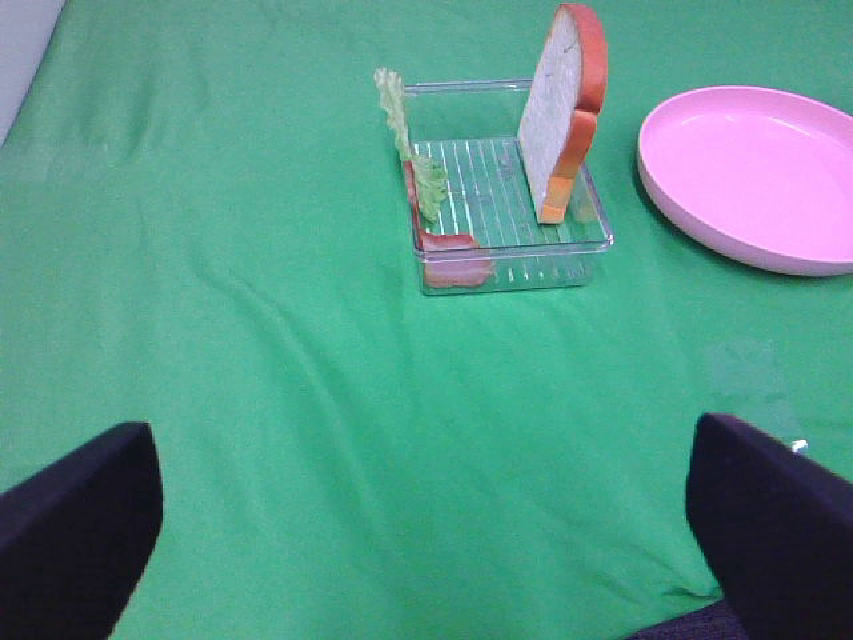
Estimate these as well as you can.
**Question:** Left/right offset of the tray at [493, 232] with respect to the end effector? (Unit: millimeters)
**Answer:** Right by 59 mm

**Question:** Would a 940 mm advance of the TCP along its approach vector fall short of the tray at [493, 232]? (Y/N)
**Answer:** N

